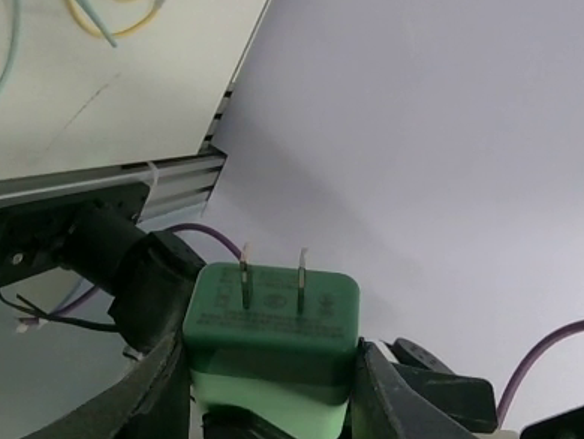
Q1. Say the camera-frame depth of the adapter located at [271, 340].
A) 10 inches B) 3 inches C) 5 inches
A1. C) 5 inches

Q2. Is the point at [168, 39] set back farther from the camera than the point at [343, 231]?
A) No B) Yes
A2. A) No

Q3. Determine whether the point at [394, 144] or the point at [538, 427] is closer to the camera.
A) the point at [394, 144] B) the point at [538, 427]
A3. B) the point at [538, 427]

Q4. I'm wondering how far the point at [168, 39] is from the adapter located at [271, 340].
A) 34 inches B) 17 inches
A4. B) 17 inches

